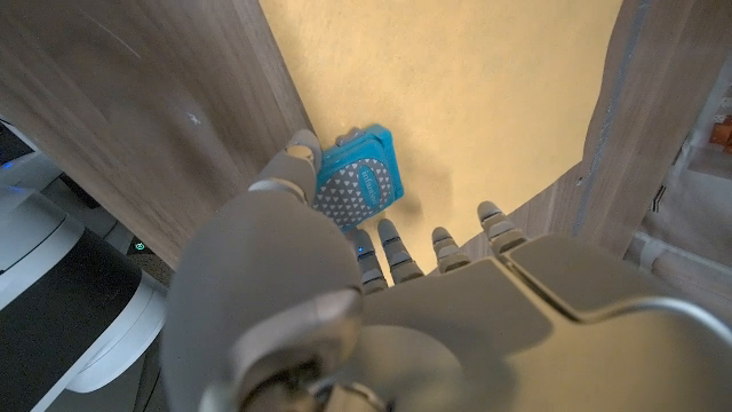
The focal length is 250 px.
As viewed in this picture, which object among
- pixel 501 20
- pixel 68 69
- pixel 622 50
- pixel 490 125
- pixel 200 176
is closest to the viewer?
pixel 68 69

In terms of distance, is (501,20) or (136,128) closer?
(136,128)

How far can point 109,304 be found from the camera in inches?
13.49

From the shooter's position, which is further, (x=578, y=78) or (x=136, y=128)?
(x=578, y=78)

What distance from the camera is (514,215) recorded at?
32.5cm

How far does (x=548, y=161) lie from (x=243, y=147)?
32.9 centimetres

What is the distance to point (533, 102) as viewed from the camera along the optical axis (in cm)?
24.5

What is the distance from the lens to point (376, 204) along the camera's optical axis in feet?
0.563

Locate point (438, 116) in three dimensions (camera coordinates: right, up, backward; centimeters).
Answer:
(6.3, 7.2, -20.7)

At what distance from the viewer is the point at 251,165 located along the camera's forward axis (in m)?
0.162

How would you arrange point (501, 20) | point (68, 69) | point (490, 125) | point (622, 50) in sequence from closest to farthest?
point (68, 69)
point (501, 20)
point (490, 125)
point (622, 50)

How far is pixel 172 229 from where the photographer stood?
159 mm

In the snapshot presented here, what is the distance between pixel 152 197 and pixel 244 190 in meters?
0.048

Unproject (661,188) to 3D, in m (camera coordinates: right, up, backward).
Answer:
(0.613, 0.045, -0.519)

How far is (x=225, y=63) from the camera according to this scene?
133 millimetres

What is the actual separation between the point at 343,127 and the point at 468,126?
11.8 centimetres

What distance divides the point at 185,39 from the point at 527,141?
298 millimetres

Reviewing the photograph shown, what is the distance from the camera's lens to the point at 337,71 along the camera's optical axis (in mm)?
159

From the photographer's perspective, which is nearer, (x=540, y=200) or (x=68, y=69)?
(x=68, y=69)

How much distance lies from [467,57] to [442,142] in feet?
0.196

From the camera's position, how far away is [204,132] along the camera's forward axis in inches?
5.62

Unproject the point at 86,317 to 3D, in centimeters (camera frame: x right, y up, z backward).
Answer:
(-34.7, -12.2, -32.2)

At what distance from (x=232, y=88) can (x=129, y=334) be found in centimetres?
40.8
